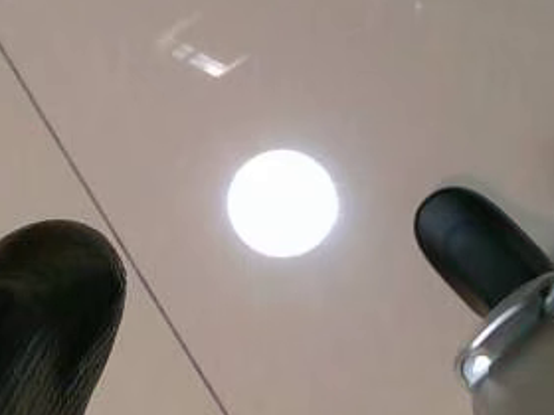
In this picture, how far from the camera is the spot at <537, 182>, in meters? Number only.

0.633

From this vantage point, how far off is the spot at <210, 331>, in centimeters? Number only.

69.8

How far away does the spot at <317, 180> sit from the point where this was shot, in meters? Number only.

0.668

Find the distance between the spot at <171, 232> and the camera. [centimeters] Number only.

69.9

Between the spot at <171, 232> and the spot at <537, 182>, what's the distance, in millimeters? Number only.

309

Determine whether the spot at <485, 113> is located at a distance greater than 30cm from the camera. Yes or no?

yes

